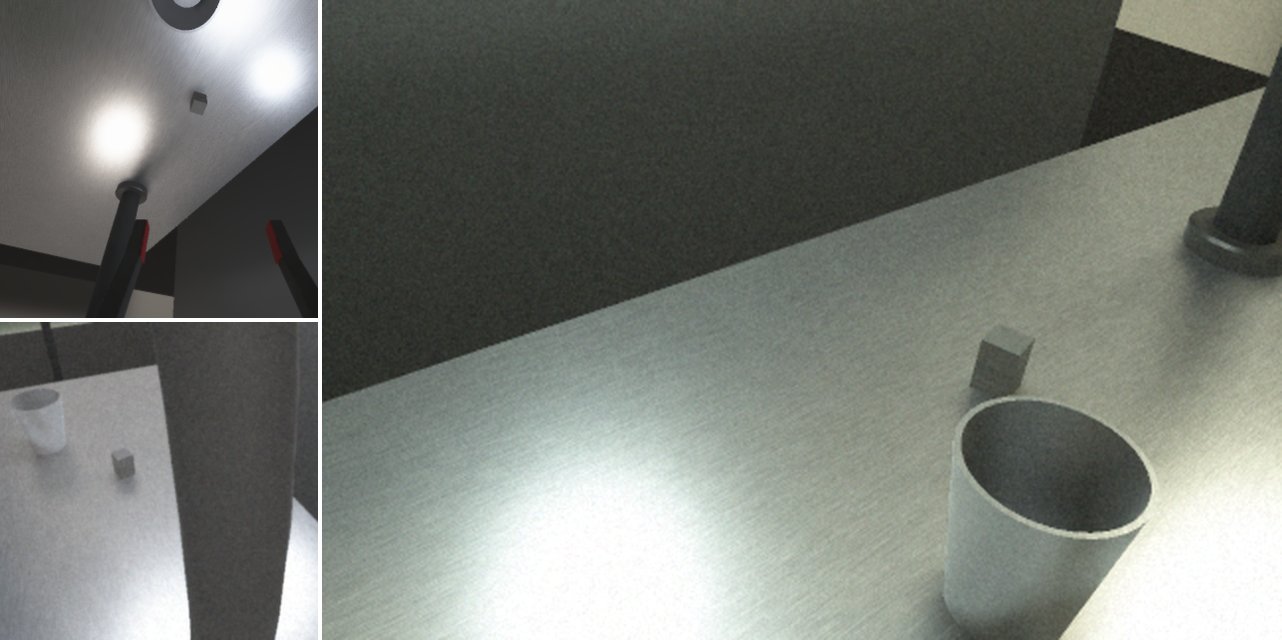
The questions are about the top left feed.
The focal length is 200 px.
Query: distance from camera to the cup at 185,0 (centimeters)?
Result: about 29.4 cm
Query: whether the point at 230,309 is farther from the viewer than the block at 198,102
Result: yes
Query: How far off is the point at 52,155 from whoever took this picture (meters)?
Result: about 0.544 m
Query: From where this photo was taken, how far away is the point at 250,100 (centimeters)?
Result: about 37.6 cm
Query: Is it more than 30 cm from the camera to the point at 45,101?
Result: yes
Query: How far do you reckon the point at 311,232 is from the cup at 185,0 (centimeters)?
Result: about 66.1 cm
